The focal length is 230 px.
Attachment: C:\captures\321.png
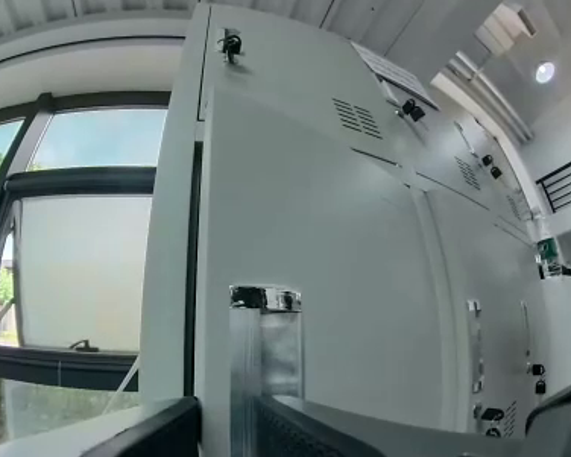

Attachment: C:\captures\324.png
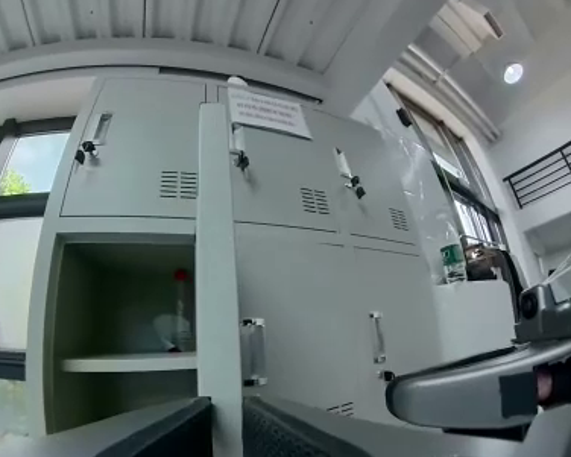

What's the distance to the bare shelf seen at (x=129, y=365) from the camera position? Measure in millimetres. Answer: 233 millimetres from the camera.
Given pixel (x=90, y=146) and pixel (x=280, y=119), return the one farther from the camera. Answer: Pixel (x=280, y=119) is further.
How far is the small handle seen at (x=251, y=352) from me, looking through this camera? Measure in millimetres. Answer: The depth is 318 millimetres.
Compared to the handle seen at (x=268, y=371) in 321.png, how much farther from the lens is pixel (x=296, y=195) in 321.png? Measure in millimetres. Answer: Roughly 63 millimetres.
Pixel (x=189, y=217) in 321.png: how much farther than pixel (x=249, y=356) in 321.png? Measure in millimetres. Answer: 63 millimetres.
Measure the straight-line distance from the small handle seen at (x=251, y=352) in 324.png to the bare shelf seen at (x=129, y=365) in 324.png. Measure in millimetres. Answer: Close to 189 millimetres.
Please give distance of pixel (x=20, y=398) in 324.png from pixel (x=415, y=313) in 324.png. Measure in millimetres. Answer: I'd say 1671 millimetres.
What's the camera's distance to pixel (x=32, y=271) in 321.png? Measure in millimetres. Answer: About 638 millimetres from the camera.
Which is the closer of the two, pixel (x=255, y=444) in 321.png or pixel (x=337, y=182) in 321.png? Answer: Pixel (x=255, y=444) in 321.png is the nearer one.
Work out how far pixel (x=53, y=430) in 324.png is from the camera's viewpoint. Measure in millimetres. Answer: The depth is 133 millimetres.
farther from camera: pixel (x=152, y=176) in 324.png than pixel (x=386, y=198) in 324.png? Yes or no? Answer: No
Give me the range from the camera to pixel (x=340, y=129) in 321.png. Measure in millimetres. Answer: Pixel (x=340, y=129) in 321.png sits about 293 millimetres away.
